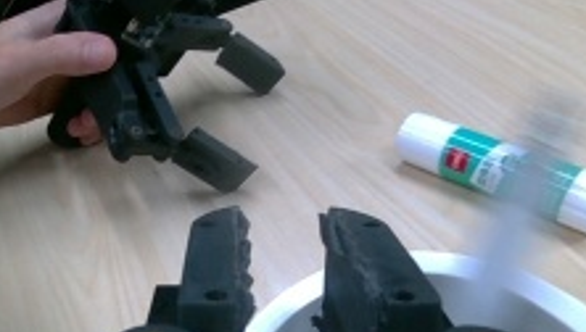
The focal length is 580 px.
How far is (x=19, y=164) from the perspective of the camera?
365 millimetres

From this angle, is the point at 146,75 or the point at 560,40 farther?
the point at 560,40

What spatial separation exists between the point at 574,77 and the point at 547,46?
3.9 cm

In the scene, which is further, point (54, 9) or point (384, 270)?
point (54, 9)

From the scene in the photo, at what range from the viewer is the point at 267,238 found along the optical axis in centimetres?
28.4

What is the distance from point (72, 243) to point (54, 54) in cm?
10.0

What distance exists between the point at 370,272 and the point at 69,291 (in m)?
0.23

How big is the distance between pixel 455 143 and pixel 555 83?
4.16 inches

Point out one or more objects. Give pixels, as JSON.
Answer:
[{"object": "pen", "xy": [521, 209]}]

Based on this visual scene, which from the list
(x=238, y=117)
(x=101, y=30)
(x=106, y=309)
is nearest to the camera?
(x=106, y=309)

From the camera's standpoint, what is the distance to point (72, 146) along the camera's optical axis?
1.204ft

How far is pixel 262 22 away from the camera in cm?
47.1

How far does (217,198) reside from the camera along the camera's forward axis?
31.2 centimetres

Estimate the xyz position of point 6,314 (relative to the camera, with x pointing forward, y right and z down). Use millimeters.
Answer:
(265, -142, 73)

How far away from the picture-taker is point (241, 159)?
0.30 metres

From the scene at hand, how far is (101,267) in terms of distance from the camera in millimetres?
282

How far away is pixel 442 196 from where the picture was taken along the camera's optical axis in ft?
0.95

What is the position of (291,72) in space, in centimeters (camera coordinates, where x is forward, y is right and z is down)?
(40.4, -0.2, -6.3)
